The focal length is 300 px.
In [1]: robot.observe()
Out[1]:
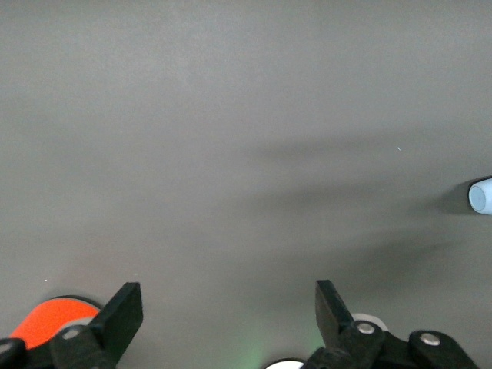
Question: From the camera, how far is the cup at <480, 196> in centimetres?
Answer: 51.0

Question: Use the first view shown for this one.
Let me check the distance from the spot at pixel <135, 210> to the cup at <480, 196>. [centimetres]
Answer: 61.3

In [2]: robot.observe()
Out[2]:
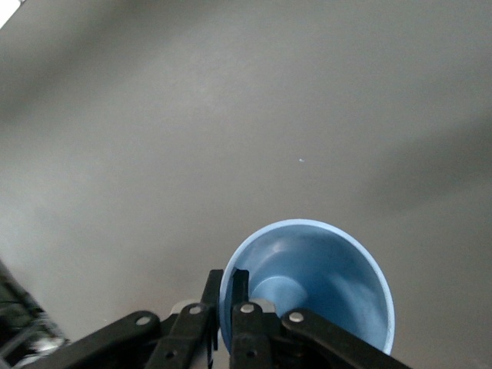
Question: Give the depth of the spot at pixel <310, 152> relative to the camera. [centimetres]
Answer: 49.5

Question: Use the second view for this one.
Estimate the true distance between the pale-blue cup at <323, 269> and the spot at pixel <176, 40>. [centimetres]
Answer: 45.0

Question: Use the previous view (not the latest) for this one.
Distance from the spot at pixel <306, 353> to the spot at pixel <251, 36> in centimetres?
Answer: 65.6

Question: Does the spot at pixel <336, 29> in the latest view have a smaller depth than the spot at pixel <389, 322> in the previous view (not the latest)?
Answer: yes

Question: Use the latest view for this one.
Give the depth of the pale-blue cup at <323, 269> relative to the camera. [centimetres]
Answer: 18.3

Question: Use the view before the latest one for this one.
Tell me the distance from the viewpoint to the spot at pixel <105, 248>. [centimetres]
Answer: 57.9

